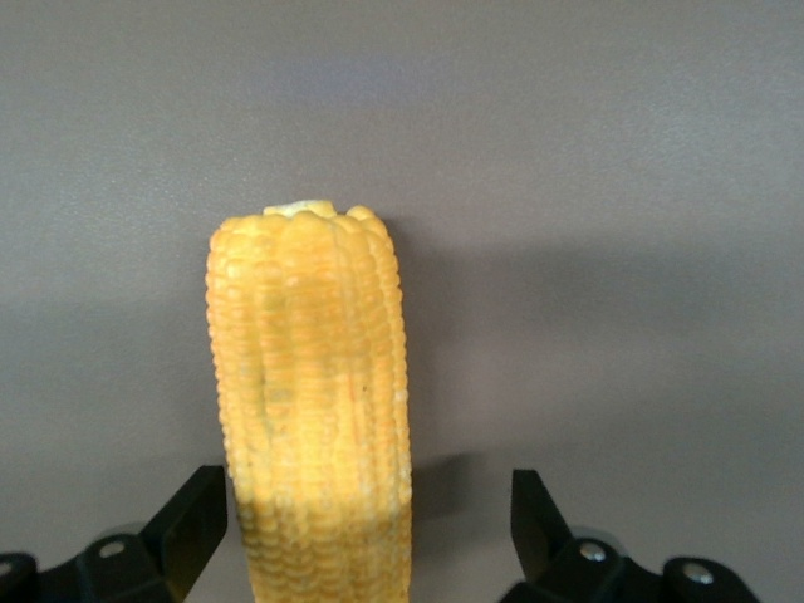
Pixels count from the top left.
What side-to-side motion aligns the claw with the ribbed matt yellow corn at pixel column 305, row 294? Measure in cm. Leave out the unit. Use signs: + is right.
Answer: -1.3
camera to the ribbed matt yellow corn distance pls
Measure in cm. Leave out the unit.
Answer: 11.2
